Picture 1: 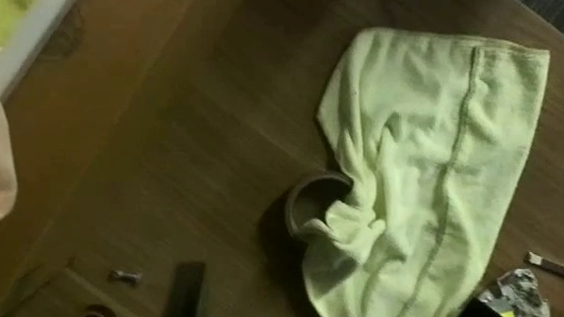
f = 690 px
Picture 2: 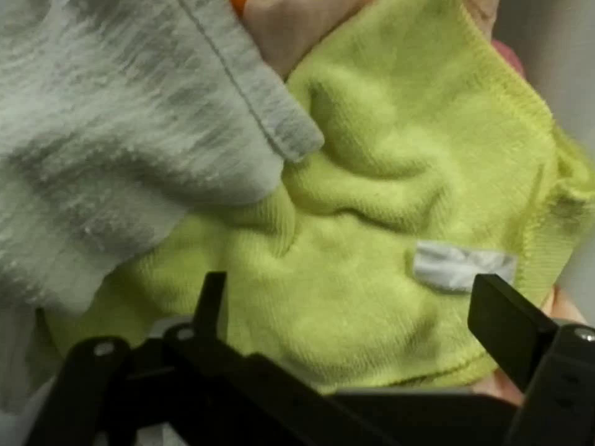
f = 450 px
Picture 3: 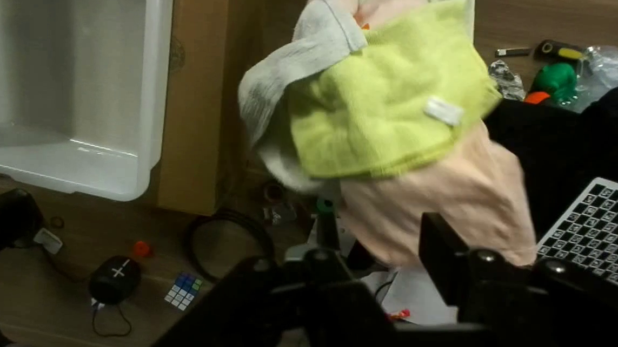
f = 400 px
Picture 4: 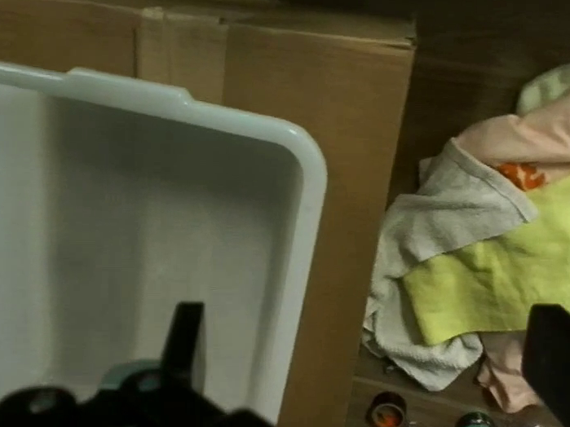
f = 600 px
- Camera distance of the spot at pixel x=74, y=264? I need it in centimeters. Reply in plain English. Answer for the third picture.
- Its depth is about 100.0 cm.
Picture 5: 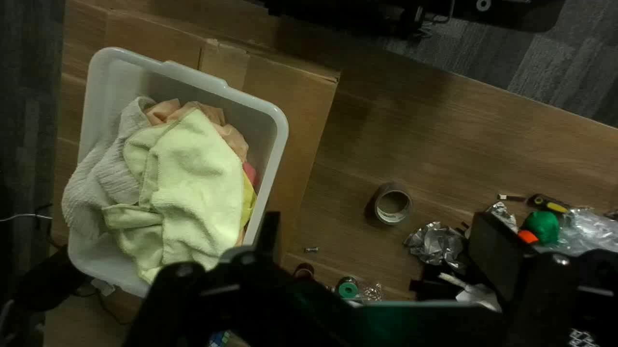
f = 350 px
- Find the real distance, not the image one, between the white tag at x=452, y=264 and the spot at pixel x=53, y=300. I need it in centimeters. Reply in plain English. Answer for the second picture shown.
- 14.9 cm or so.
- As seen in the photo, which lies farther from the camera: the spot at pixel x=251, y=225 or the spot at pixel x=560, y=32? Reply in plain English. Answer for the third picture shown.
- That would be the spot at pixel x=251, y=225.
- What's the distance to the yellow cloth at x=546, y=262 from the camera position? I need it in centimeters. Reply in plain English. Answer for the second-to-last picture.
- Approximately 65.2 cm.
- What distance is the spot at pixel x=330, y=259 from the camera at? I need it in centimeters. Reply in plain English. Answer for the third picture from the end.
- The camera is 12.4 cm from the spot at pixel x=330, y=259.
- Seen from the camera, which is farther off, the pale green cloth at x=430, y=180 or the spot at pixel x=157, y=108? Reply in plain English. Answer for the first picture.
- It would be the pale green cloth at x=430, y=180.
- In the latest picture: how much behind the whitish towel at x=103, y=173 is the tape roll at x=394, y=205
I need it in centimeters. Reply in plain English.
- Roughly 35.1 cm.
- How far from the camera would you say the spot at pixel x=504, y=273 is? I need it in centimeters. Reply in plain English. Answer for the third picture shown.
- Its depth is about 11.7 cm.
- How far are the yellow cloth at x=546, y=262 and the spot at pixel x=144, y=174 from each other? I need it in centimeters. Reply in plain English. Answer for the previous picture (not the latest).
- approx 43.4 cm
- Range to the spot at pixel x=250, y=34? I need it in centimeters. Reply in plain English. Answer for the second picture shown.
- It's roughly 15.9 cm from the lens.
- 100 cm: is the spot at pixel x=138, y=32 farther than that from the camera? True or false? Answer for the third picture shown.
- false
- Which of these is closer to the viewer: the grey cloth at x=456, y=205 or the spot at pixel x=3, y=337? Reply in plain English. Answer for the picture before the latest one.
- That would be the spot at pixel x=3, y=337.
